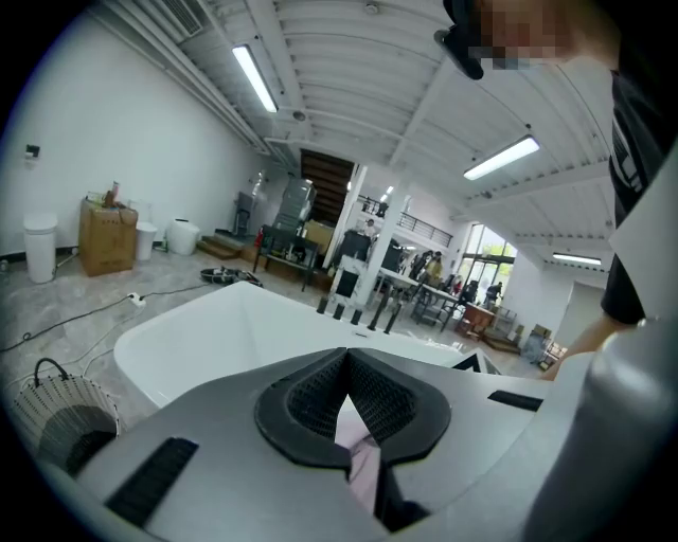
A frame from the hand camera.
(1) What depth would a depth sensor at the camera report for point 452,155? Use feet.
Solution: Close to 6.3 feet.
(2) Would you say point 389,158 lies more than 5 feet from where the camera is?
Solution: Yes.
(3) Which would the camera see as farther away: point 338,133 or point 341,204?
Solution: Farther: point 341,204
(4) Of point 366,241 and point 429,232, which lies nearer to the camera?
Solution: Point 366,241 sits closer.
(5) Point 460,187 is how far from the camera? Use feet.
Solution: Depth: 8.8 feet.
